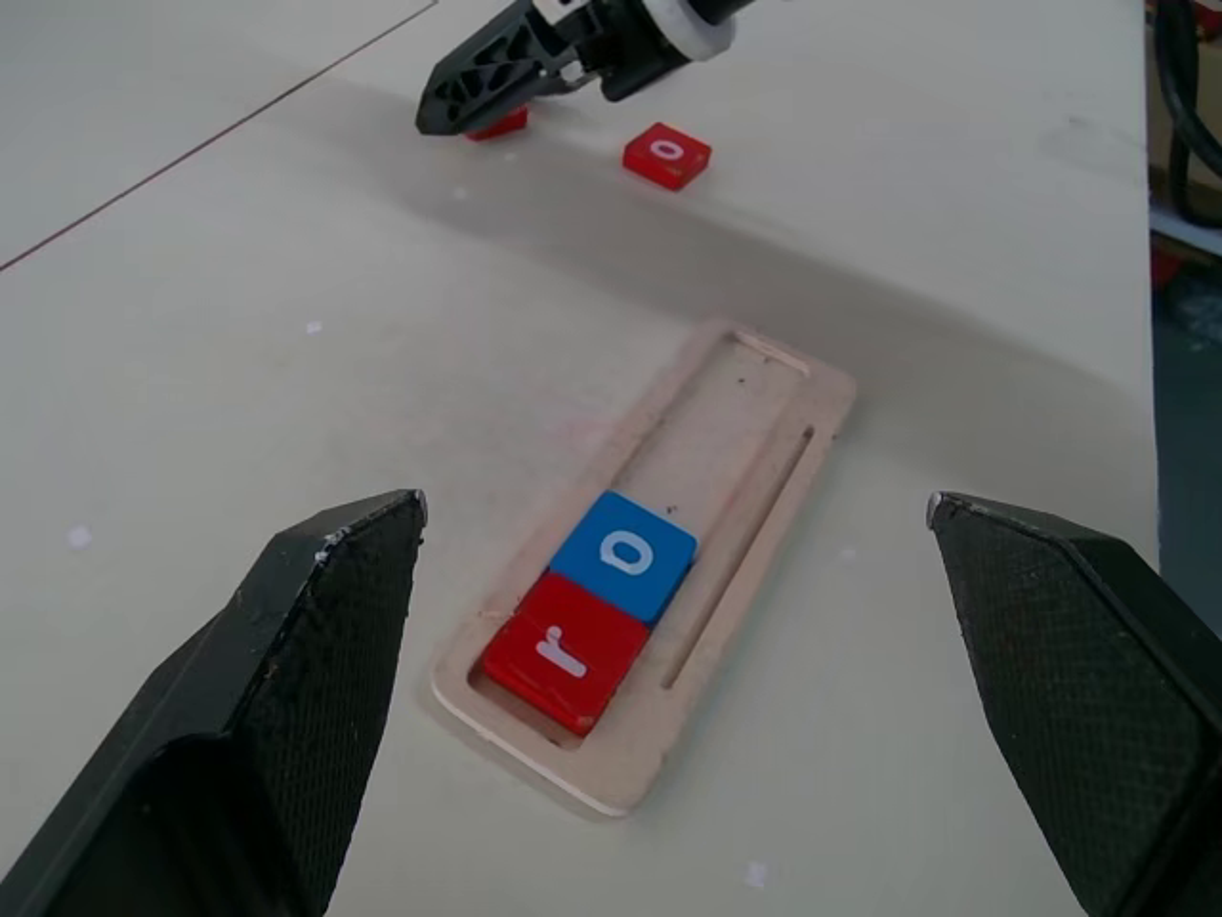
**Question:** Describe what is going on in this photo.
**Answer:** A pale wooden tray on a light tabletop holds a blue tile and a red tile, each with a white letter, and part of the tray is still empty. More red tiles lie on the table beyond it, one of them partly hidden by another black gripper at the top. Two dark gripper fingers frame the view from the lower left and right.

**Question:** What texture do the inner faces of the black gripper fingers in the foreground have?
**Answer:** A fine grid-like mesh texture

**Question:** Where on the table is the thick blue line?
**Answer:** The line is thin and dark red rather than thick and blue, and it runs diagonally across the upper left of the table.

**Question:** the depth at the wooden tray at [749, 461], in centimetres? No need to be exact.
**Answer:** Looks like 23 centimeters.

